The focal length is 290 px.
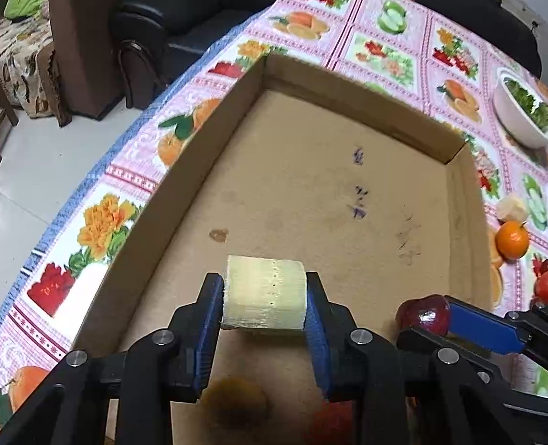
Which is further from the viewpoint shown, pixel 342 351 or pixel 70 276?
pixel 70 276

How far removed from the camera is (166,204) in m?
0.15

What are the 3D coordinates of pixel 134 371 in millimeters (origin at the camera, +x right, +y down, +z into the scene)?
(-35, 39, 62)

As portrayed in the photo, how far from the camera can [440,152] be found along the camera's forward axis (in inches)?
9.60

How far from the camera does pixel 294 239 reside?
18.3 centimetres

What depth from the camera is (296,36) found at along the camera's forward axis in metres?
0.32

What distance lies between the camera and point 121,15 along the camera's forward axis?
2.807 feet

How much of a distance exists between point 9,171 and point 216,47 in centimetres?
141.5

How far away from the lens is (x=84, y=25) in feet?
2.54

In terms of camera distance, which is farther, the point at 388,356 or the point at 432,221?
the point at 432,221

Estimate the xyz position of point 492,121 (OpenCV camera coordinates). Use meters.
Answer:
(0.326, -0.143, 0.327)

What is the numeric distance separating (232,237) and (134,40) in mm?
1211

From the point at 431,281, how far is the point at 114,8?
138.1 centimetres

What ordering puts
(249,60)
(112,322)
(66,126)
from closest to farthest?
(112,322) < (249,60) < (66,126)

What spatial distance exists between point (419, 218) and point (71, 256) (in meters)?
0.25

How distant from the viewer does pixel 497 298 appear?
0.635 ft

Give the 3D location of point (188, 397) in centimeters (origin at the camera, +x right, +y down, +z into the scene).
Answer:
(-2.2, 4.7, 6.7)

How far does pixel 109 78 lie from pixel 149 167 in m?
1.28

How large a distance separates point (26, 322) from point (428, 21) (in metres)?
0.62

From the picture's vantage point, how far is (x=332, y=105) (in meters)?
0.25

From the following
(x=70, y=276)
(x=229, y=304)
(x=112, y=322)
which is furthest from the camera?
(x=70, y=276)

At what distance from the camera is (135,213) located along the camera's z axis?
0.17 meters

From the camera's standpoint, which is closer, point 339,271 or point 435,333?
point 435,333
